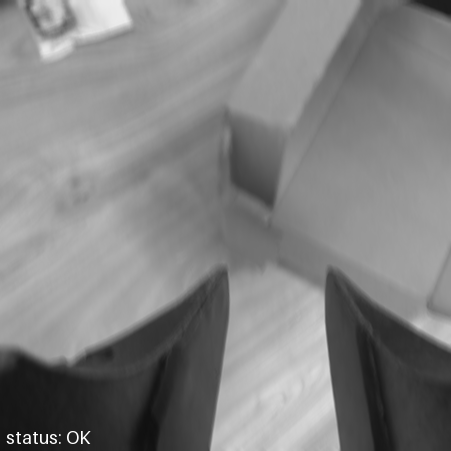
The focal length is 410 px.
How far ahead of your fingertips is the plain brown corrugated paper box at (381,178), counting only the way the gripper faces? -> 151 millimeters
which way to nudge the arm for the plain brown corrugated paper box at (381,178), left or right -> Right
